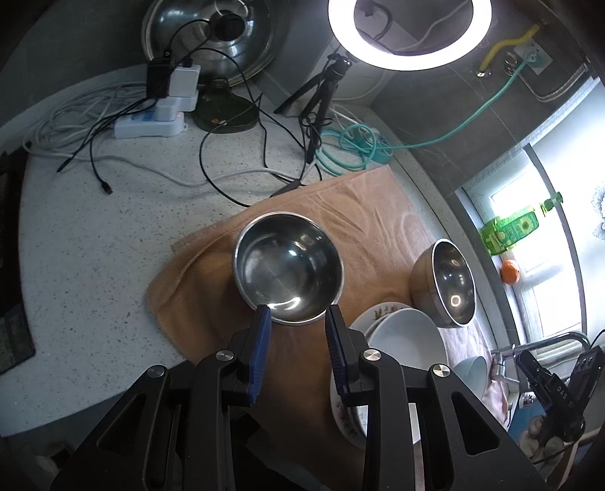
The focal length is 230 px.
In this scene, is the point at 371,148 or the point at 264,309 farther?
the point at 371,148

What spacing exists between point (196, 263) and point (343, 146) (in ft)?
1.32

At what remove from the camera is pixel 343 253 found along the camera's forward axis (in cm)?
31.9

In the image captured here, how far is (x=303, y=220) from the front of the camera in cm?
23.8

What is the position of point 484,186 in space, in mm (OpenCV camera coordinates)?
(564, -196, 518)

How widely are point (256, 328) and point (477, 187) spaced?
2.465 feet

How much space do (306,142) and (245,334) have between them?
0.44 m

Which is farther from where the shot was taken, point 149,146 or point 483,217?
point 483,217

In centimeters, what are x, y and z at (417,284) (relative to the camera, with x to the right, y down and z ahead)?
(17.7, 4.9, 31.1)

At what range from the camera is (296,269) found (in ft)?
0.85

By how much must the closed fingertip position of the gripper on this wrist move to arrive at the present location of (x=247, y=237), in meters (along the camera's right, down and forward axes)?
(-0.047, -0.048, 0.086)

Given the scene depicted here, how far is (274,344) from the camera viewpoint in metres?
0.23

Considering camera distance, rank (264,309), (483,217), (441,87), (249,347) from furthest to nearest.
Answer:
(483,217)
(441,87)
(264,309)
(249,347)

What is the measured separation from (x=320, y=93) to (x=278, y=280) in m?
0.32

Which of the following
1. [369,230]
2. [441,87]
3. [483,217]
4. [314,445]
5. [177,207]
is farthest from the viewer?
[483,217]

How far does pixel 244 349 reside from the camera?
3.31 inches

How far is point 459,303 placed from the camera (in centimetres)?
31.7

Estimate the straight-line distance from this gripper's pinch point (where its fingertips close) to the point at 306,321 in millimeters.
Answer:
76

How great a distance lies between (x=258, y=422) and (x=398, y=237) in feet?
1.17

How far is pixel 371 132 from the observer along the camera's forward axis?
43.2 cm

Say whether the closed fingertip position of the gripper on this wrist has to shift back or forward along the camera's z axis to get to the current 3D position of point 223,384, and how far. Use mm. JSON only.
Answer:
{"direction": "back", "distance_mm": 64}

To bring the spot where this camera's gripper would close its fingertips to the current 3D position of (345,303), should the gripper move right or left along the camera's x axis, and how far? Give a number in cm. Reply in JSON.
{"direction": "right", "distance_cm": 6.0}

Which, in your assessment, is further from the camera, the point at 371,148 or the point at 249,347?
the point at 371,148

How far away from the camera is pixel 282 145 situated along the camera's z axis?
410 millimetres

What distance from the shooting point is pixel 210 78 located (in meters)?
0.36

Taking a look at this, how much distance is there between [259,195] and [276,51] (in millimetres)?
381

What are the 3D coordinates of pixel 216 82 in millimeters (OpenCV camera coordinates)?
(-161, -333, 350)
